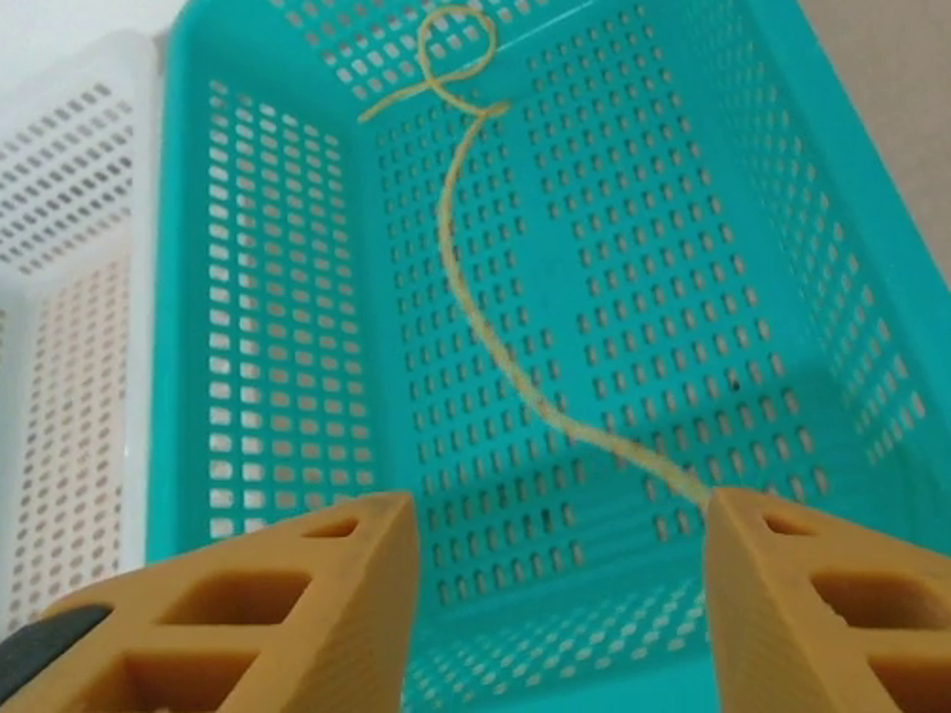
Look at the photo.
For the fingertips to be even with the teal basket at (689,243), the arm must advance 22cm.
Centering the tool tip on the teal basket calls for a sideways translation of 5cm to the right.
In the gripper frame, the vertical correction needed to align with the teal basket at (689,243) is 7cm down.
